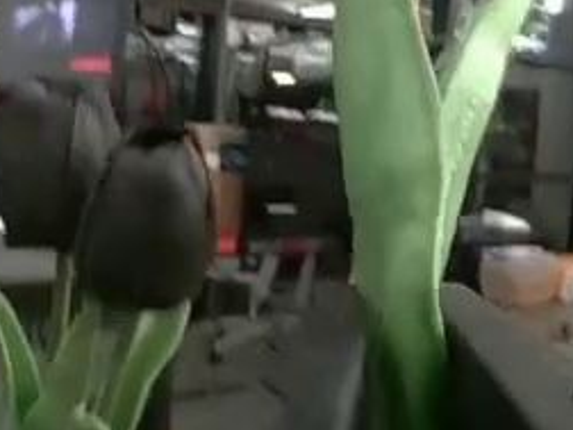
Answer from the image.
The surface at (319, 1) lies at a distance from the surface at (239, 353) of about 6 ft.
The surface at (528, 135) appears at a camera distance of 16 ft.
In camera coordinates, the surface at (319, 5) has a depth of 13 ft.
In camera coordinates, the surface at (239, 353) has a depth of 11 ft.
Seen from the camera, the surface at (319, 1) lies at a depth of 13 ft.
